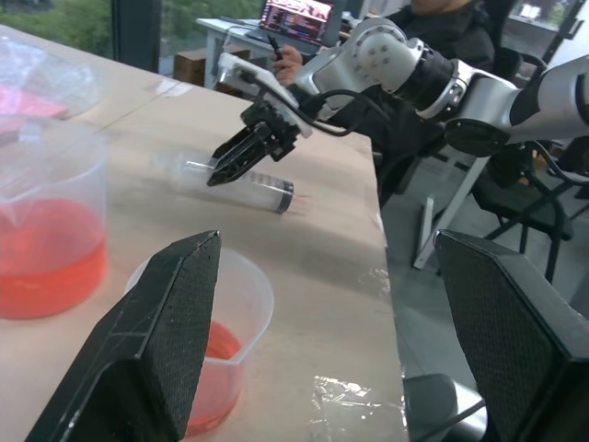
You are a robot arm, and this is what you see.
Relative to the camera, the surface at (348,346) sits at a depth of 284 millimeters.
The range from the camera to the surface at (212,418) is 209 millimeters.
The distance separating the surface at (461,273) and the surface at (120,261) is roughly 272 millimeters.
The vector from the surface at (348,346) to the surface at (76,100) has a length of 469 millimeters.
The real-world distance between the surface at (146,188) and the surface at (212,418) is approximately 245 millimeters.
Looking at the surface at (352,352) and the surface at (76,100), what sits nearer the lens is the surface at (352,352).
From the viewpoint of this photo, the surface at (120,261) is 290 millimeters away.
